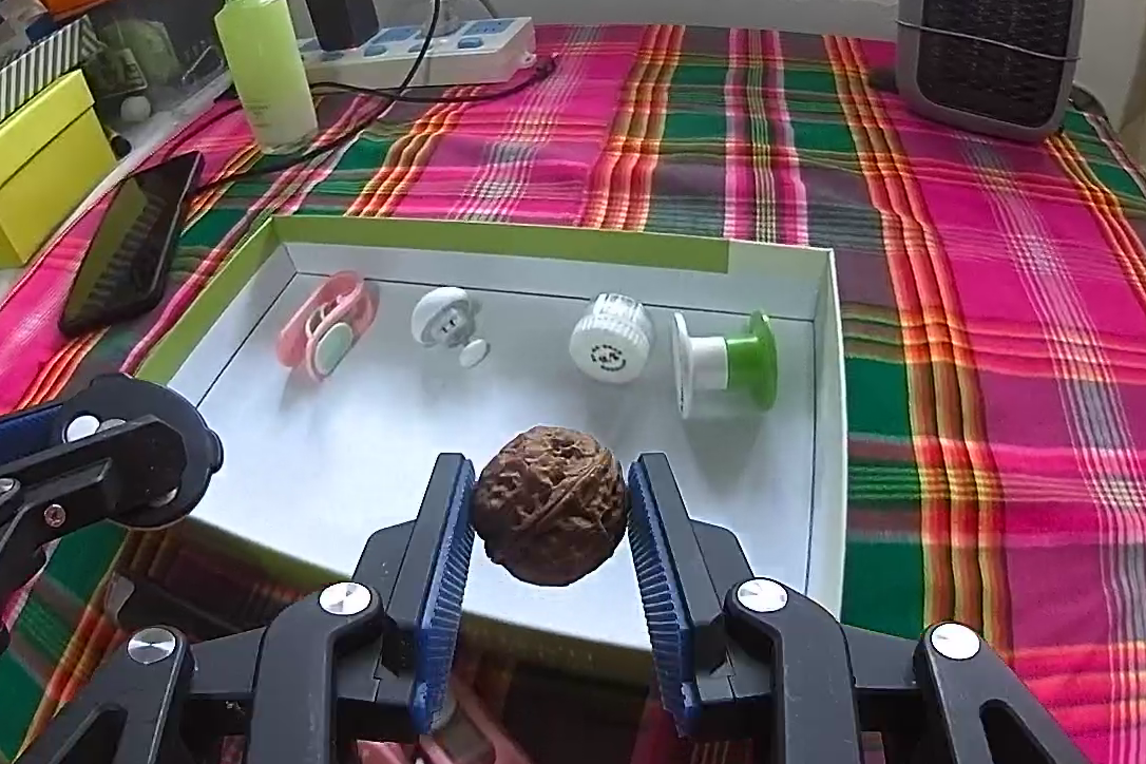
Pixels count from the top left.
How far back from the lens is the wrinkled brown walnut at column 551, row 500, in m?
Close to 0.109 metres.
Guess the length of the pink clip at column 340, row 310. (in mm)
I'd say 47 millimetres.
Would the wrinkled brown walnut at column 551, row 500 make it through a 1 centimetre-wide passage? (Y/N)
N.
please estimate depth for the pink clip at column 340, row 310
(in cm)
The camera is 25.2 centimetres from the pink clip at column 340, row 310.
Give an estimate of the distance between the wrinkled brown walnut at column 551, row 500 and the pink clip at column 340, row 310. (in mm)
About 168 millimetres.
